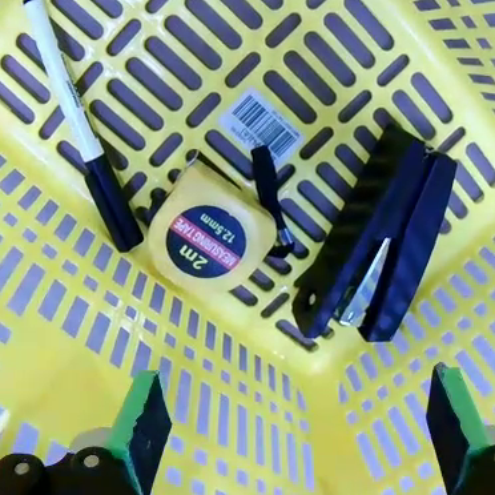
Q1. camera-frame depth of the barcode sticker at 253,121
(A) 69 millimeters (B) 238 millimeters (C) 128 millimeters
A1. (B) 238 millimeters

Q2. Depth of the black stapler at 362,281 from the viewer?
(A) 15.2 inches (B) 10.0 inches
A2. (B) 10.0 inches

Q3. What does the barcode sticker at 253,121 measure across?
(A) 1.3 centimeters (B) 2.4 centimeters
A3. (B) 2.4 centimeters

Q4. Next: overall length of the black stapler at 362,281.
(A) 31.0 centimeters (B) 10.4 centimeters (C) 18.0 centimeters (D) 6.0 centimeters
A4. (B) 10.4 centimeters

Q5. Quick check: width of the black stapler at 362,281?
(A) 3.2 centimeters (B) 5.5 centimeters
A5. (B) 5.5 centimeters

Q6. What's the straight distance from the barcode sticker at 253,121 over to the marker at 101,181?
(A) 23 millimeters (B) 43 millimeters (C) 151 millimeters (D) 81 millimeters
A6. (D) 81 millimeters

